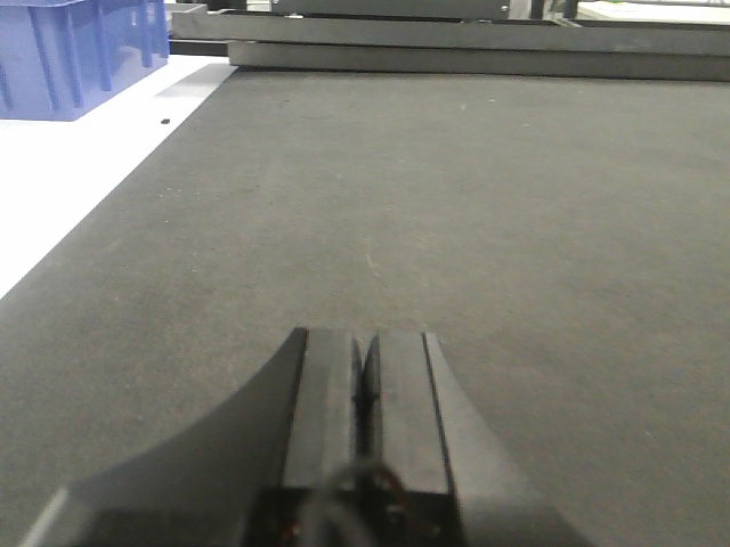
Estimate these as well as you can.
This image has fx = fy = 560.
**Judge whether the spot at pixel 194,491 lies more than 20 cm away from the camera.**
nope

**Tell me the distance from the viewpoint to the spot at pixel 655,321. Use a full sentence.**
Measured from the camera, the spot at pixel 655,321 is 34.9 cm away.

**Depth estimate for the blue bin at 69,51, please. Tell me briefly.**
The blue bin at 69,51 sits 78.5 cm from the camera.

**how far away is the spot at pixel 291,24 from the blue bin at 69,51
Use a full sentence.**
The real-world distance between the blue bin at 69,51 and the spot at pixel 291,24 is approximately 38.0 cm.

